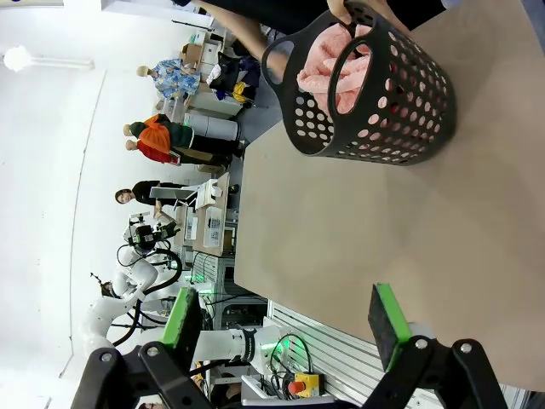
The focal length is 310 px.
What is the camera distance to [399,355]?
89 millimetres

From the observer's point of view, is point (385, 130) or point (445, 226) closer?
point (385, 130)

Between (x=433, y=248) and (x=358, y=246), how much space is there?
185mm

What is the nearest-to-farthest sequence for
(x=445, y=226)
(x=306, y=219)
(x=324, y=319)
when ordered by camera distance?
1. (x=445, y=226)
2. (x=324, y=319)
3. (x=306, y=219)

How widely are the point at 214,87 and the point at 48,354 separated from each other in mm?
4619

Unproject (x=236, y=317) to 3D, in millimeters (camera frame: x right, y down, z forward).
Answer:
(-305, 887, 2403)

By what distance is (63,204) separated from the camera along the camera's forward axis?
3719mm

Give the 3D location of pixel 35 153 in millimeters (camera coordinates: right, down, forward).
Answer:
(-3490, -807, 3492)

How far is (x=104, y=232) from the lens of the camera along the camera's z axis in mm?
4010

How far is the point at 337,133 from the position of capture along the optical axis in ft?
1.14

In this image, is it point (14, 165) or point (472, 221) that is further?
point (14, 165)

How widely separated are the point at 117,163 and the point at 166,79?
4.617 ft

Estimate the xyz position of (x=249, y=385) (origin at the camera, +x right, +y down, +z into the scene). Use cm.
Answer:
(-10.9, 78.7, 121.5)

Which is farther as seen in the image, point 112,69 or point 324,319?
point 112,69

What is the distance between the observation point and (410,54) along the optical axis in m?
0.32

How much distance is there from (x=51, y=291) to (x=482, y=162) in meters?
4.97

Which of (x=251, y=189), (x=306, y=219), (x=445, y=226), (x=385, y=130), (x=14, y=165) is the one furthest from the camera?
(x=14, y=165)

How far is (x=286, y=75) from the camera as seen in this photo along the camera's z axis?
1.647ft

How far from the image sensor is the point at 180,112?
4.08 metres

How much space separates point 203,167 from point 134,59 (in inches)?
81.60

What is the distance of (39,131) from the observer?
138.14 inches

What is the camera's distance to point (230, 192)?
252.9 centimetres

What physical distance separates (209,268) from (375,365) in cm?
185.0
